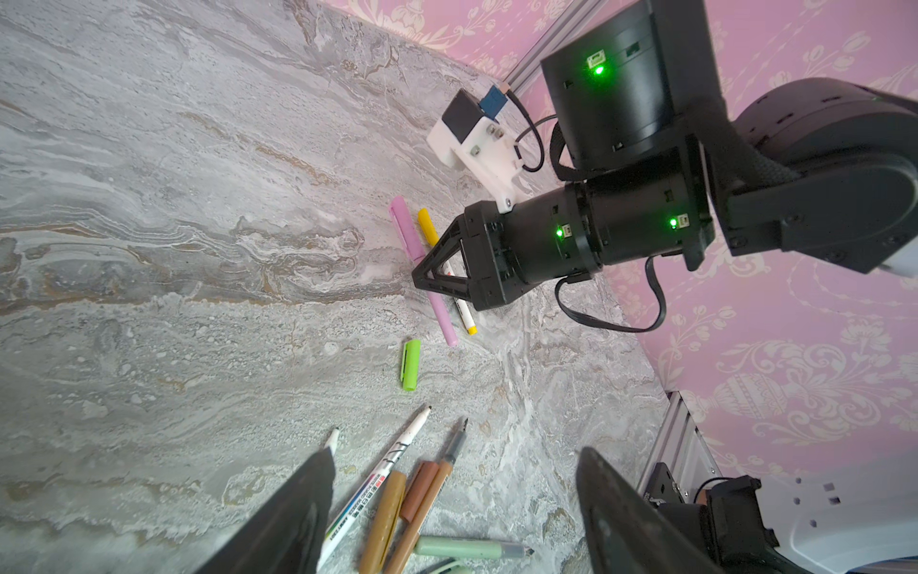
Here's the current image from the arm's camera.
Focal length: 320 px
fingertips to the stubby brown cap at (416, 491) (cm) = 18.0
